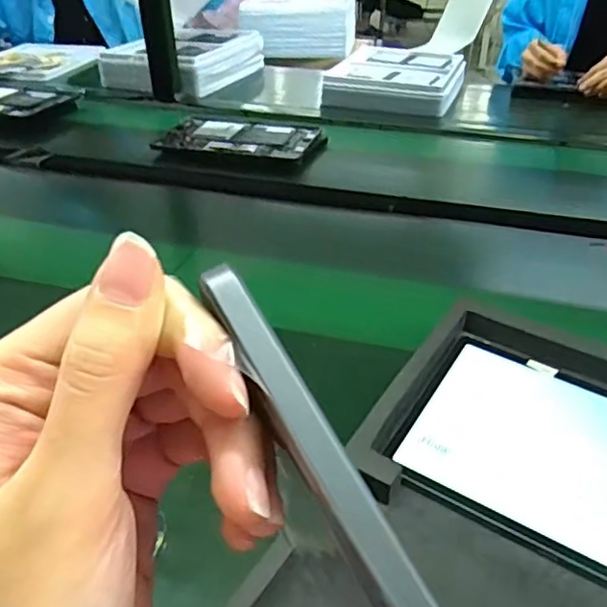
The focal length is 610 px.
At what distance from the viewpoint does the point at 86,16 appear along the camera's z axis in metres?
1.80

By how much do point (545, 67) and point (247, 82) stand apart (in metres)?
0.71

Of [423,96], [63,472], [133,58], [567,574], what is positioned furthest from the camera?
[133,58]

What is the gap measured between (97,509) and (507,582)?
344mm

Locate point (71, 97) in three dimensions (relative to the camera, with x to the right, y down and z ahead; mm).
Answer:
(-478, -425, 1267)

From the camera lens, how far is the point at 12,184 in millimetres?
2032

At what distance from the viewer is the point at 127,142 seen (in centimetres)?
130.8

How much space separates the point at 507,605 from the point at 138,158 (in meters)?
1.16

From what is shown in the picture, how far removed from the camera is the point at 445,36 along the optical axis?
137.7 cm

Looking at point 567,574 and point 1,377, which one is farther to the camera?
point 567,574

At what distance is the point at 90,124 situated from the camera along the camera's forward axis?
4.151ft

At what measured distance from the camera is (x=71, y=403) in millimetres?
123

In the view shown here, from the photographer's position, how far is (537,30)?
154.5 centimetres

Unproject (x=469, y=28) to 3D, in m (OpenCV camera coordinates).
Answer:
(0.360, -0.598, 1.335)

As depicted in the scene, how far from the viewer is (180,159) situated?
104.4 centimetres

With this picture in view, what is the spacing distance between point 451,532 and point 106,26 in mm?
1817

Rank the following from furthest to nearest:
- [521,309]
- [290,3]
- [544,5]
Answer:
1. [290,3]
2. [544,5]
3. [521,309]

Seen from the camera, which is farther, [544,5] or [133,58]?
[544,5]

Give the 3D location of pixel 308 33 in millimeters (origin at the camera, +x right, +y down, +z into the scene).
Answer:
(17, -881, 2003)

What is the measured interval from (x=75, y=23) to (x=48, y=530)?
2001 mm

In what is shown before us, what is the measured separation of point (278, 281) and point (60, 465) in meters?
1.23

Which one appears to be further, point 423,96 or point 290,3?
point 290,3

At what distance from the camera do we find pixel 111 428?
0.416 ft
